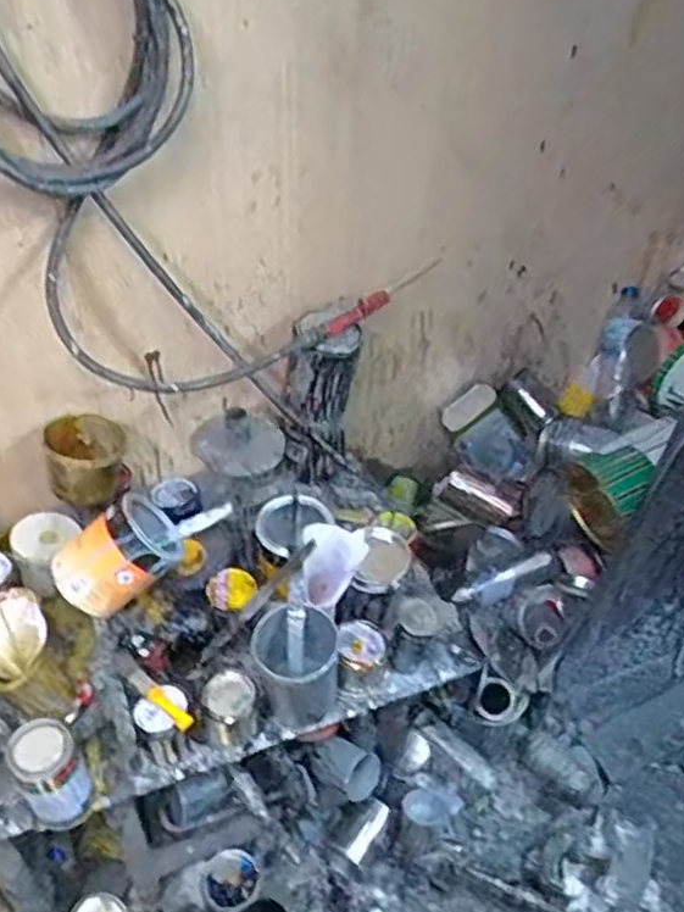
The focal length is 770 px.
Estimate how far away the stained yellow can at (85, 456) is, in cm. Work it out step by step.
Edge pixels: (84, 413), (84, 509)
True span ~ 14.3 cm
Apparent span = 509 - 413 = 96 px
Depth = focal length * true span / apparent span = 770 * 14.3 / 96 = 114.7 cm
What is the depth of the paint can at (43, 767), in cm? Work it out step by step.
Edge pixels: (24, 723), (76, 825)
True span ~ 13.0 cm
Apparent span = sqrt((76 - 24)**2 + (825 - 723)**2) = 114 px
Depth = focal length * true span / apparent span = 770 * 13.0 / 114 = 87.8 cm
